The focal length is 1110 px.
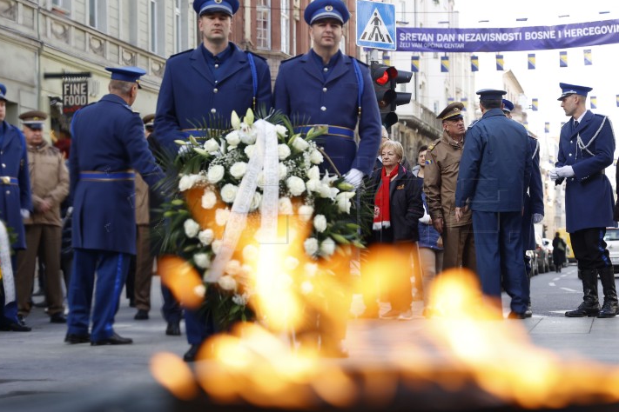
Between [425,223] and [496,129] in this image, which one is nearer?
[496,129]

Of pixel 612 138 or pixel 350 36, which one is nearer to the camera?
pixel 612 138

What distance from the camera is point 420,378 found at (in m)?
1.63

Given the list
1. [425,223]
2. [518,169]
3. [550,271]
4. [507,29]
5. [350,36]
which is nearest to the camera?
[518,169]

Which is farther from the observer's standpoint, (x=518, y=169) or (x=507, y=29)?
(x=507, y=29)

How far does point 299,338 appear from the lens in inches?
208

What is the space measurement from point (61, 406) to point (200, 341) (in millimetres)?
3802

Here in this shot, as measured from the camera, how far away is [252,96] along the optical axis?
5.91 meters

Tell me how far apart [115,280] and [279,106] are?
6.53 feet

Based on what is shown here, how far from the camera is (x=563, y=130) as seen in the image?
10037mm

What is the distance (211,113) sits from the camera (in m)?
5.81

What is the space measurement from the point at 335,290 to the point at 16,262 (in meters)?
5.50

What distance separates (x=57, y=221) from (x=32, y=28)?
13745 millimetres

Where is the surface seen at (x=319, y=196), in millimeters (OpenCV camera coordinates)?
(45, -48, 5261)

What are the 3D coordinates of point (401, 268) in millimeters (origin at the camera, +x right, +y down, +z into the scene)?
(819, 552, 9844)

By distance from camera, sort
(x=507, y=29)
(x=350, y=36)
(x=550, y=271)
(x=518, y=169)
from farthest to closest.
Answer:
(x=350, y=36), (x=550, y=271), (x=507, y=29), (x=518, y=169)

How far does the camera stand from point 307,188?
205 inches

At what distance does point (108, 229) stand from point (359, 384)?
585 centimetres

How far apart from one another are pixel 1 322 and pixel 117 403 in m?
7.82

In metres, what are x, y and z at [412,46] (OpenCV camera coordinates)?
(2.65, -4.12, 28.58)

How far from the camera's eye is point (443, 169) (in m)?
10.1

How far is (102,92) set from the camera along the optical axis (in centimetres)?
2622

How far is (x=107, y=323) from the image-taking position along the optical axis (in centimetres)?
714
